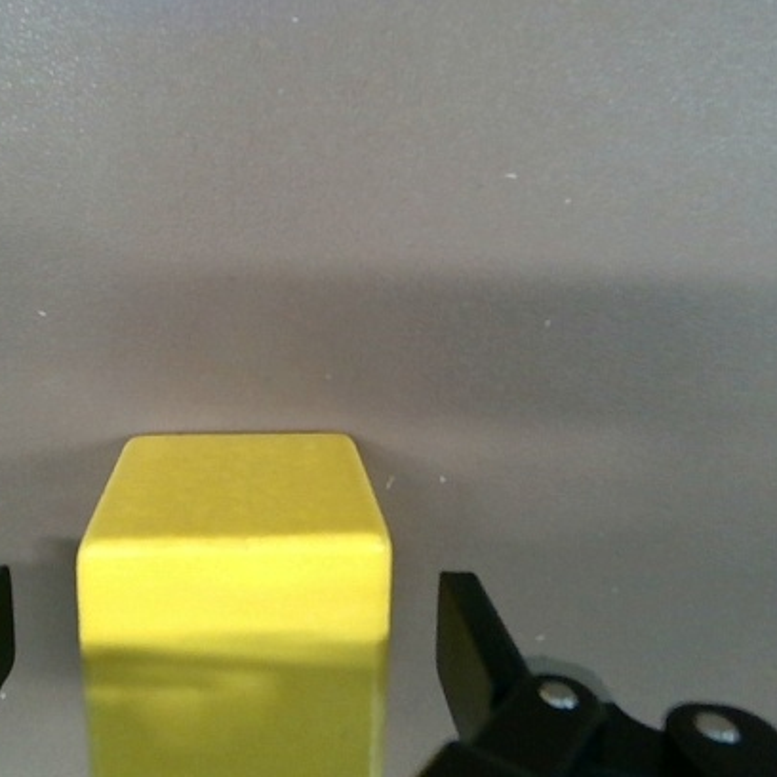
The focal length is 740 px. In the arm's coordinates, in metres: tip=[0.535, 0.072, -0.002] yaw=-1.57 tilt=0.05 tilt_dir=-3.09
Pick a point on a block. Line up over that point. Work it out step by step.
Block: pixel (235, 597)
Going straight down, the gripper lands at: (232, 591)
Error right in the image: about 0.004 m
Error up in the image: about 0.024 m
Image right, in the arm's axes = (cos(yaw), sin(yaw)) = (cos(-1.57), sin(-1.57)) = (0.001, -1.000)
Image up, in the arm's axes = (-sin(yaw), cos(yaw)) = (1.000, 0.001)
Move = error right * image right + error up * image up = 0.004 * (0.001, -1.000) + 0.024 * (1.000, 0.001) = (0.024, -0.004) m
Target = tip + move = (0.535, 0.072) + (0.024, -0.004) = (0.559, 0.068) m
Distance to move = sqrt(0.024^2 + (-0.004)^2) = 0.024 m
Lined up before moving (within 0.02 m)? 0.024 >= 0.02, so no
